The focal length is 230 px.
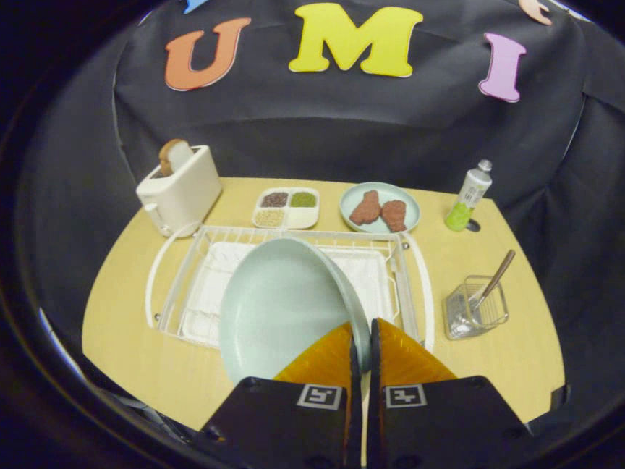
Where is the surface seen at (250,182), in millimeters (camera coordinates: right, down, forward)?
(-202, -183, 707)

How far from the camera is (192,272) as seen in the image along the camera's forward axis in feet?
1.445

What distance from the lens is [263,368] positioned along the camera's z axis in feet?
0.652

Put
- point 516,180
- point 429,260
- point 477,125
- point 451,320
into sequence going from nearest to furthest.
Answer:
point 451,320 < point 429,260 < point 477,125 < point 516,180

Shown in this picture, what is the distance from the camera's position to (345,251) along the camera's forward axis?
470 mm

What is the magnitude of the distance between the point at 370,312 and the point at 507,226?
0.516m

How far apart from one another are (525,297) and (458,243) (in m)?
0.234

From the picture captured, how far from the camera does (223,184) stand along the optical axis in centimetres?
70.6

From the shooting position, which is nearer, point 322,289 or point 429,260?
point 322,289

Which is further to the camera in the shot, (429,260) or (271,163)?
(271,163)

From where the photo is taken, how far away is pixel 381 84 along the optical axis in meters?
0.499

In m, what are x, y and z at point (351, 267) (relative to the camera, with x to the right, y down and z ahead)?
(0.075, 0.074, 0.447)

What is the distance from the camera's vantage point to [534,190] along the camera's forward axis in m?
0.616

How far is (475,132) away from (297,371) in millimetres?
812

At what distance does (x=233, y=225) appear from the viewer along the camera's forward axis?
54.8cm

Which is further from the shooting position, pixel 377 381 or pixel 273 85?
pixel 273 85

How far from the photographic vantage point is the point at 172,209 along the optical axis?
1.456 ft

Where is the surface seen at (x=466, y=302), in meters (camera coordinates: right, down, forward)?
(0.227, 0.122, 0.283)

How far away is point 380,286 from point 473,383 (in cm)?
36.7

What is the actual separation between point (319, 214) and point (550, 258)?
0.943m

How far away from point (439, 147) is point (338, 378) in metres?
0.763

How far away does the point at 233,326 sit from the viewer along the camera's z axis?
23.6cm

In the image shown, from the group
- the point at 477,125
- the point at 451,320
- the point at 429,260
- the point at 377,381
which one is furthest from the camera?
the point at 477,125
